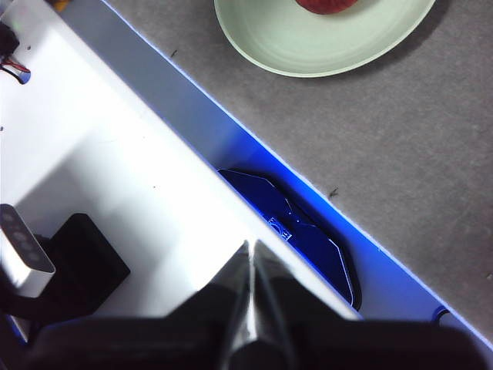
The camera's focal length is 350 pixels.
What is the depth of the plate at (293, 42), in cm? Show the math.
Physical size ≈ 15.1 cm
Edges: (228, 38), (404, 38)
Size in pixels = 404 - 228 = 176 px
Depth = focal length * physical size / size in pixels = 350 * 15.1 / 176 = 30.0 cm
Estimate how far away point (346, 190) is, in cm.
29.4
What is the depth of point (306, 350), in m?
0.060
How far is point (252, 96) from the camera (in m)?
0.332
